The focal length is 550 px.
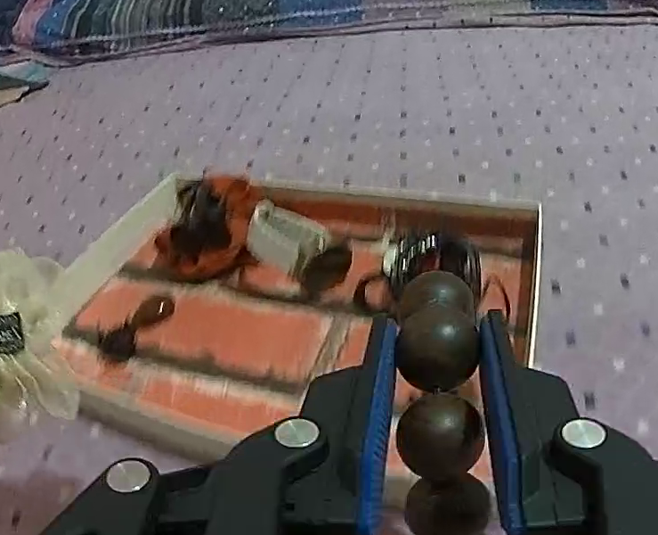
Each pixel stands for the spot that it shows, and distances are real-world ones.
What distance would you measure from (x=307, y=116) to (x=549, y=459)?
61.7 cm

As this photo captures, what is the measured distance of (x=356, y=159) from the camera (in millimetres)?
542

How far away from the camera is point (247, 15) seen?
39.02 inches

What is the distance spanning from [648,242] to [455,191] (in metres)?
0.175

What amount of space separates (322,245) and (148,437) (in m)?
0.167

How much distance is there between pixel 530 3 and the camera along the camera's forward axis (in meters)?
0.915

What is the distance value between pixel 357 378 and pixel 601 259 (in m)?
0.343

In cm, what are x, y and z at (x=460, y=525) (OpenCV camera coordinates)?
(2.6, 5.7, 10.8)

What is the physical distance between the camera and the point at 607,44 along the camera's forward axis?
31.87 inches

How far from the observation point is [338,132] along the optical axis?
1.974 ft

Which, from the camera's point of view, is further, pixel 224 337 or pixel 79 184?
pixel 79 184

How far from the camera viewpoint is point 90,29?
1.049 m

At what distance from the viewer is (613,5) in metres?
0.893

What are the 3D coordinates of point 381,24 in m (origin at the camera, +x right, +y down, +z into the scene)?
(0.089, -0.451, 0.957)

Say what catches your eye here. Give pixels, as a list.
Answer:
- brown bead bracelet [439, 340]

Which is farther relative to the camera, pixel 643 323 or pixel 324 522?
pixel 643 323

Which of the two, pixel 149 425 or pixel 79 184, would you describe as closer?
pixel 149 425

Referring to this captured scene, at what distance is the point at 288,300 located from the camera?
1.273ft
